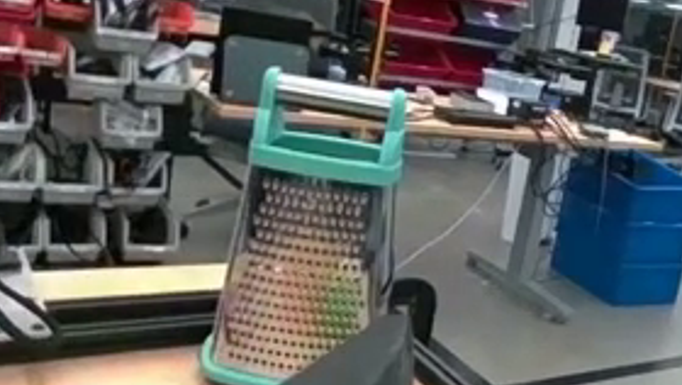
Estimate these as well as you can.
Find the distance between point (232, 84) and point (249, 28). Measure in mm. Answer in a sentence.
The actual distance between point (232, 84) and point (249, 28) is close to 165 millimetres.
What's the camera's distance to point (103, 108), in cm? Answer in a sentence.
From the viewpoint of this photo, point (103, 108) is 222.7 centimetres away.
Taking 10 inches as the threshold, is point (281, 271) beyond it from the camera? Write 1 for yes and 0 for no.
1
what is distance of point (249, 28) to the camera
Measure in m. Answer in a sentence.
From where the picture was taken, point (249, 28) is about 2.286 metres away.
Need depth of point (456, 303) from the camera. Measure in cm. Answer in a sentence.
The depth of point (456, 303) is 310.7 centimetres.
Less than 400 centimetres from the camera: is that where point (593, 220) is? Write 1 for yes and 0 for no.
1
